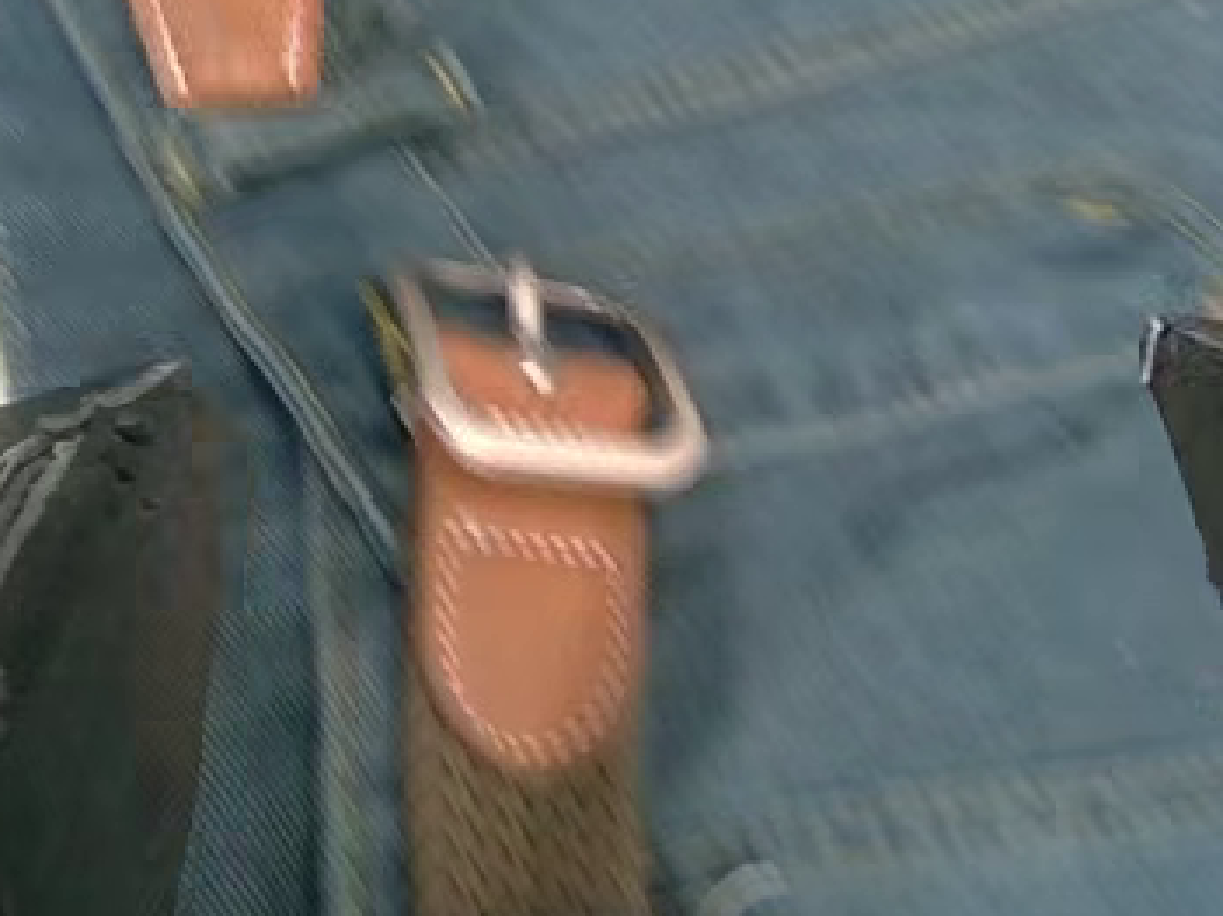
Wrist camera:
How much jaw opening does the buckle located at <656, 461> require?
Somewhere near 41 mm.
